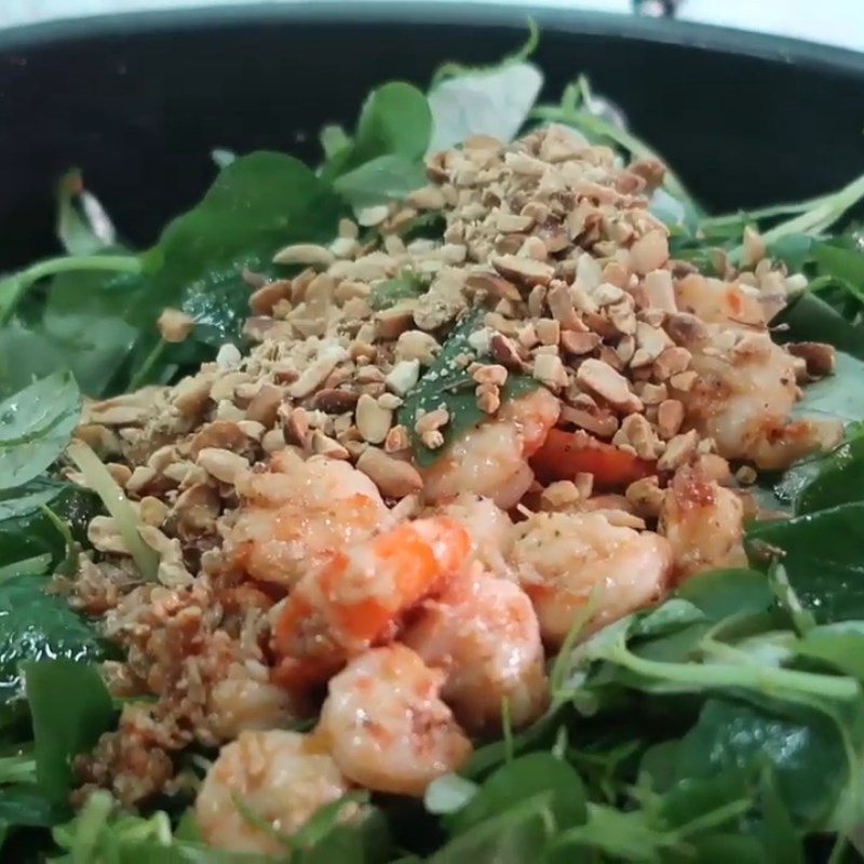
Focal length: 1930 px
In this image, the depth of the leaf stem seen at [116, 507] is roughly 368mm.
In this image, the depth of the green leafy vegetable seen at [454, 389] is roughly 360mm.
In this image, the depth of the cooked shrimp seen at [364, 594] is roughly 313mm.
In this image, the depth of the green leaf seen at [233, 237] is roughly 445mm.
